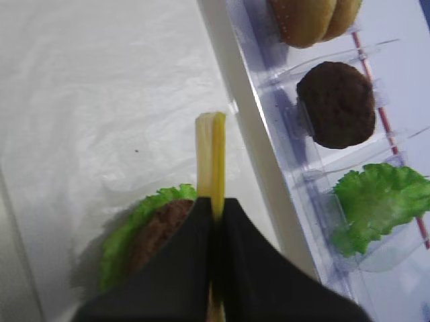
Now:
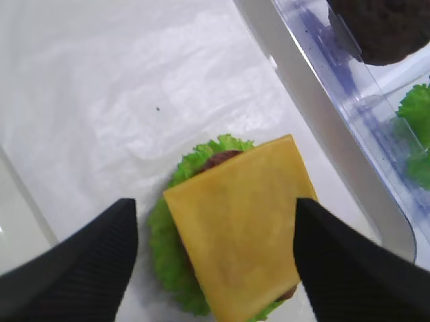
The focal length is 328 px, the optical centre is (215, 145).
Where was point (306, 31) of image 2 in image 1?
[276, 106]
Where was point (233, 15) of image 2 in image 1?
[217, 82]
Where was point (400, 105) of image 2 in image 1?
[337, 182]
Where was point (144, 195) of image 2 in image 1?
[105, 220]
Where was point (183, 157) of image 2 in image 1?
[147, 196]
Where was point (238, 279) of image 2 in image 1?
hidden
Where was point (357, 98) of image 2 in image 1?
[305, 169]
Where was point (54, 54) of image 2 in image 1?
[60, 91]
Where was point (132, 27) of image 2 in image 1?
[130, 79]
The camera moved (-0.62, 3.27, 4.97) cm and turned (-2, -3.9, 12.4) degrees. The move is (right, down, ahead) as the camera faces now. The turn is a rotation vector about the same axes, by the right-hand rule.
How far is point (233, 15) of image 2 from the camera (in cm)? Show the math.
Match in image 1: (217, 82)
Lens distortion: small
Without the rotation = (217, 82) rotated by (2, 3.9, -12.4) degrees = (224, 69)
Disparity in y = 69 - 15 = 54 px
Pixels from centre = 69 - 145 = -76 px
Depth = (focal length * move down - pixels from centre * move ahead) / disparity = (328 * 3.27 - (-76) * 4.97) / 54 = (1072.56 - (-377.72)) / 54 = 1450.28 / 54 = 26.9 cm
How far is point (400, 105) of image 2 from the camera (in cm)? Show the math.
Match in image 1: (337, 182)
Lens distortion: small
Without the rotation = (337, 182) rotated by (2, 3.9, -12.4) degrees = (367, 141)
Disparity in y = 141 - 105 = 36 px
Pixels from centre = 141 - 145 = -4 px
Depth = (focal length * move down - pixels from centre * move ahead) / disparity = (328 * 3.27 - (-4) * 4.97) / 36 = (1072.56 - (-19.88)) / 36 = 1092.44 / 36 = 30.3 cm
